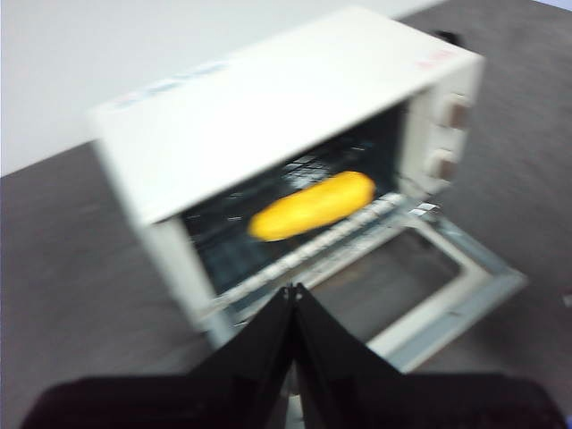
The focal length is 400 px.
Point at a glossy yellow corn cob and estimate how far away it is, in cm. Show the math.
Pixel: (320, 205)
Endpoints: (303, 189), (319, 226)
Size in the image = sqrt((319 - 303)^2 + (226 - 189)^2) = 40 px
Actual size: about 4.3 cm
Depth = focal length * actual size / size in the image = 400 * 4.3 / 40 = 43.0 cm
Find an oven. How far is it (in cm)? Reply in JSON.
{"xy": [350, 91], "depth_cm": 39.1}
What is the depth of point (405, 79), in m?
0.391
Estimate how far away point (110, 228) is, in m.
0.609
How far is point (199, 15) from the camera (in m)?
0.721
